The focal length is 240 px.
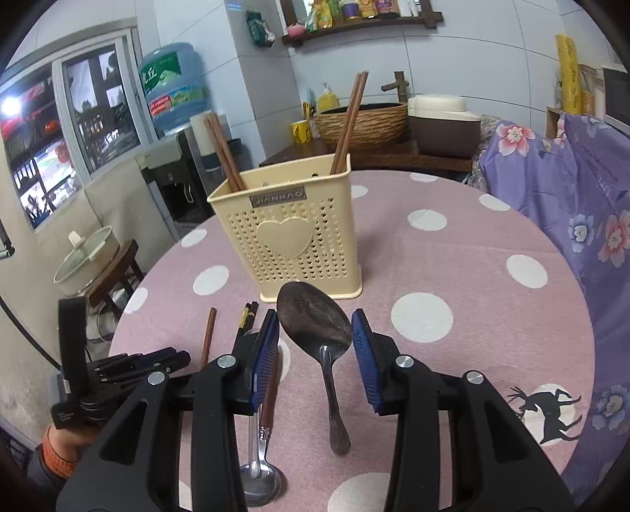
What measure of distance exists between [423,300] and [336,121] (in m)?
0.677

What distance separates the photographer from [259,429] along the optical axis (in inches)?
6.82

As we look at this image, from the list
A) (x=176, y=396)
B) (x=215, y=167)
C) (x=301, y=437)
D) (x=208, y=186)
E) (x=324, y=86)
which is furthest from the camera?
(x=324, y=86)

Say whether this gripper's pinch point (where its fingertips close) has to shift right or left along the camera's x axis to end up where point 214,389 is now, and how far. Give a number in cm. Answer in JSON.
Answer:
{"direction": "left", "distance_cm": 3.2}

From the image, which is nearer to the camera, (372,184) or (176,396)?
(176,396)

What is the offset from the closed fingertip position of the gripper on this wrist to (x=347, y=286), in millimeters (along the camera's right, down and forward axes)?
(37, 1, 149)

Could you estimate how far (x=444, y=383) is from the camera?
6.5 centimetres

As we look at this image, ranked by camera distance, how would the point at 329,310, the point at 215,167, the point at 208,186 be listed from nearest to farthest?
the point at 329,310 < the point at 215,167 < the point at 208,186

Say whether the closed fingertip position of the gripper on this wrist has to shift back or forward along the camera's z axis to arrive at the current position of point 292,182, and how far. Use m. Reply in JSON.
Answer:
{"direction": "forward", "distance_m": 0.069}

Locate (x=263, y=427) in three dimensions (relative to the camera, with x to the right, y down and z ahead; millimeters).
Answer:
(-47, 156, 174)

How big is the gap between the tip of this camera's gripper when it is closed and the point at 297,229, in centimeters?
11.8

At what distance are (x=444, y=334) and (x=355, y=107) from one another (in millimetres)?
253

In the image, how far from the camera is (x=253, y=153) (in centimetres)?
97.0

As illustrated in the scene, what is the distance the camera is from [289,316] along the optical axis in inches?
4.23

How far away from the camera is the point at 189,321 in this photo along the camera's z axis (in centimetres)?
30.5

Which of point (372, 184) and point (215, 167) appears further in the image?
point (215, 167)

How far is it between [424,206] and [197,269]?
43.3cm

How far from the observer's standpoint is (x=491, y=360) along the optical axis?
0.572 ft

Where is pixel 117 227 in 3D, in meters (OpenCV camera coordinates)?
(-0.868, -0.117, 0.798)

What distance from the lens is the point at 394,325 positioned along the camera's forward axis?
0.790ft

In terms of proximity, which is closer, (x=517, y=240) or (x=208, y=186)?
(x=517, y=240)

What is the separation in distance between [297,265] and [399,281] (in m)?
0.129

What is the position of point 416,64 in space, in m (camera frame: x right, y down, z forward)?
(0.449, -0.843, 0.752)

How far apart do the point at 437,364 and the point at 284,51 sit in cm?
135.2

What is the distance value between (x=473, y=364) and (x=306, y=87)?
1.306 m

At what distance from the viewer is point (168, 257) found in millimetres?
469

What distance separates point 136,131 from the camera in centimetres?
82.0
